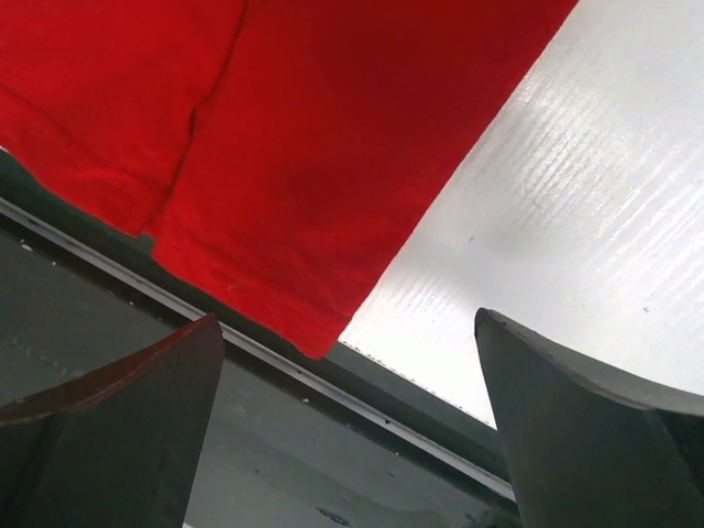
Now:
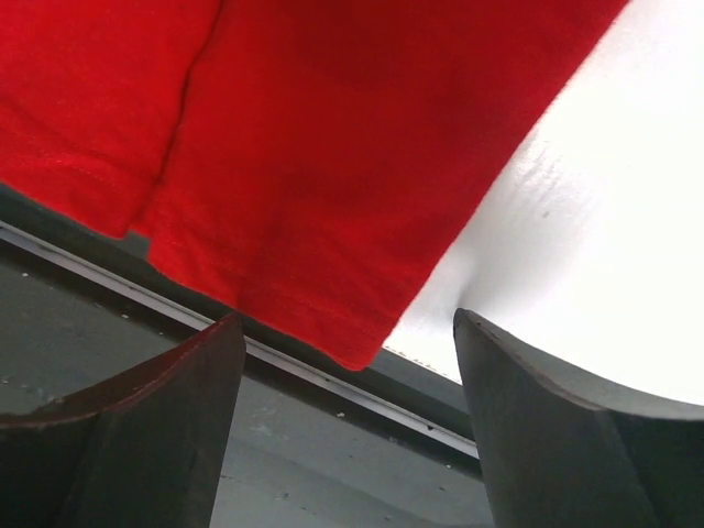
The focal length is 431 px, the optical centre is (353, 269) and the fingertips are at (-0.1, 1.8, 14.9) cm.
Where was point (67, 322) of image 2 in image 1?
[84, 306]
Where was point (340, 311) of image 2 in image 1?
[303, 308]
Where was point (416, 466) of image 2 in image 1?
[369, 452]
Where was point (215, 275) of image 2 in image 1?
[205, 273]
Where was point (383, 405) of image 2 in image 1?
[342, 395]
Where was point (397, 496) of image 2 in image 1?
[353, 479]
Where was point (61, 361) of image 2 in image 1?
[76, 338]
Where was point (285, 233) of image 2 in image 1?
[263, 240]
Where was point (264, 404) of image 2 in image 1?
[241, 386]
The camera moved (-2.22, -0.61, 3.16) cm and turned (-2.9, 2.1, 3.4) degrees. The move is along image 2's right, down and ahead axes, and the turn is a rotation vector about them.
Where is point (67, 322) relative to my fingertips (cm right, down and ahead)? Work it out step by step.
Match in image 1: (84, 306)
Lens distortion: small
Corrected for the turn = (84, 306) rotated by (2.9, -2.1, -3.4) degrees = (65, 301)
Parallax in y = 301 - 322 = -21 px
Pixels from centre = 301 - 269 = 32 px
Depth = (focal length · move down - pixels from centre · move ahead) / parallax = (431 · (-0.61) - 32 · 3.16) / (-21) = (-262.91 - 101.12) / (-21) = -364.03 / (-21) = 17.3 cm
Right of the camera = (x - centre x) · depth / focal length = (67 - 353) · 17.3 / 431 = -11.5 cm
Down from the camera = (y - centre y) · depth / focal length = (322 - 269) · 17.3 / 431 = 2.1 cm
From the fingertips = (right, down, depth) - fingertips = (-11.5, 2.1, 17.3) - (-0.1, 1.8, 14.9) = (-11.4, 0.3, 2.4) cm
Between the fingers? no
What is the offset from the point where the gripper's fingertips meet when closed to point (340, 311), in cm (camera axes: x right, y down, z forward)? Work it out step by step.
Match in image 1: (303, 308)
Lens distortion: small
Corrected for the turn = (303, 308) rotated by (2.9, -2.1, -3.4) degrees = (289, 290)
Parallax in x = 289 - 340 = -51 px
Pixels from centre = 289 - 353 = -64 px
Depth = (focal length · move right - pixels from centre · move ahead) / parallax = (431 · (-2.22) - (-64) · 3.16) / (-51) = (-956.82 - (-202.24)) / (-51) = -754.58 / (-51) = 14.8 cm
Right of the camera = (x - centre x) · depth / focal length = (340 - 353) · 14.8 / 431 = -0.4 cm
Down from the camera = (y - centre y) · depth / focal length = (311 - 269) · 14.8 / 431 = 1.4 cm
From the fingertips = (right, down, depth) - fingertips = (-0.4, 1.4, 14.8) - (-0.1, 1.8, 14.9) = (-0.3, -0.4, -0.1) cm
Between the fingers? yes
